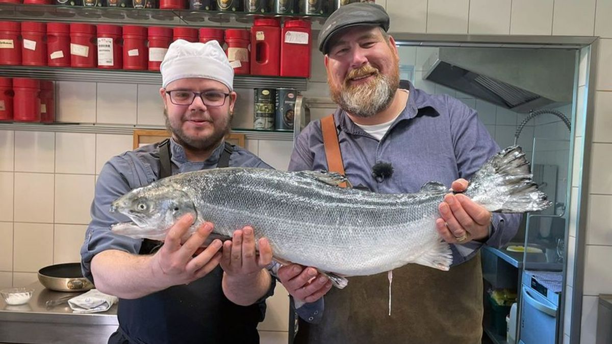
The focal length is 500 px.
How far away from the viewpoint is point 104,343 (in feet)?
8.61

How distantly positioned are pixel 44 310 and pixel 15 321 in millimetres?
160

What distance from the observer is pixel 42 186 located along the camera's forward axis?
3254mm

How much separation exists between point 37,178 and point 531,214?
3307mm

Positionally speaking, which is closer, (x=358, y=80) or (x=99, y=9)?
(x=358, y=80)

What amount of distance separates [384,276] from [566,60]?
2202 millimetres

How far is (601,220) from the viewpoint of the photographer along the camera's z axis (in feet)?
9.67

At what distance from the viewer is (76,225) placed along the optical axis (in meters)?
3.25

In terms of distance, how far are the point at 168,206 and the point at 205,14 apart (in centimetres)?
198

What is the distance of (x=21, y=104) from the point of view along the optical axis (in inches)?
119

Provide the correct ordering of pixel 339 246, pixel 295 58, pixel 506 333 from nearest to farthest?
pixel 339 246, pixel 295 58, pixel 506 333

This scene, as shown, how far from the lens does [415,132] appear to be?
176 cm

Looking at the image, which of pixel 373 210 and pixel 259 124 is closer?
pixel 373 210

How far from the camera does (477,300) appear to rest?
178 cm

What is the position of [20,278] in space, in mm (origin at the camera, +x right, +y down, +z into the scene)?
(-1895, 703, 3309)

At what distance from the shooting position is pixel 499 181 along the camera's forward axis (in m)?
1.30

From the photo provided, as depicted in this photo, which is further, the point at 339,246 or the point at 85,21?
the point at 85,21

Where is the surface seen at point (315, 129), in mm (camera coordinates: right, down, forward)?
(38, -162, 1888)

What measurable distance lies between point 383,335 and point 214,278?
64 centimetres

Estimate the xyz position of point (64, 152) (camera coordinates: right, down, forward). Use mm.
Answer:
(-1567, -125, 3232)

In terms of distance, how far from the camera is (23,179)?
10.7ft

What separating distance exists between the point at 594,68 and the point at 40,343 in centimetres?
346

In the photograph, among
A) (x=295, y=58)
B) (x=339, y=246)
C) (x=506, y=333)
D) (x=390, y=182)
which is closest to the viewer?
(x=339, y=246)
